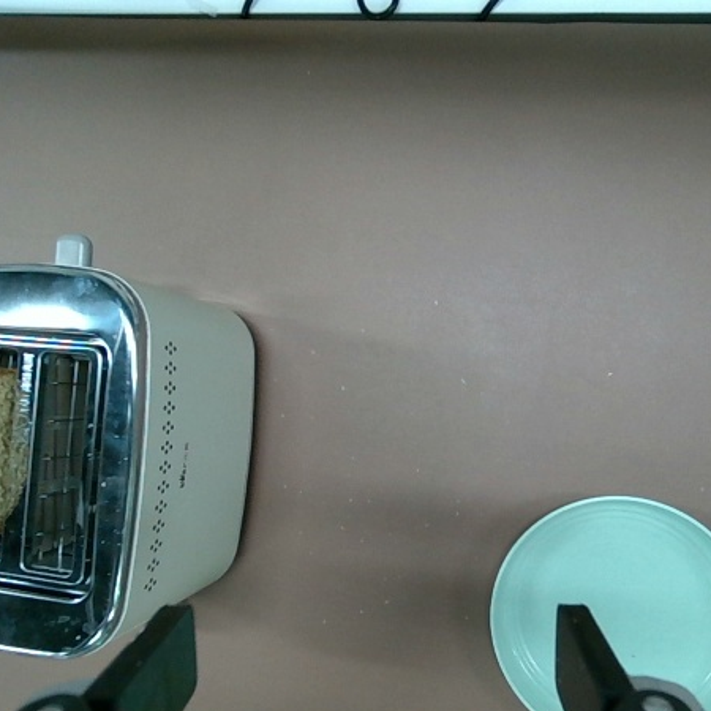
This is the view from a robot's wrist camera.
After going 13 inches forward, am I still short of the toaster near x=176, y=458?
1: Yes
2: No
2
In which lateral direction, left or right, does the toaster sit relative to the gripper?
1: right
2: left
2
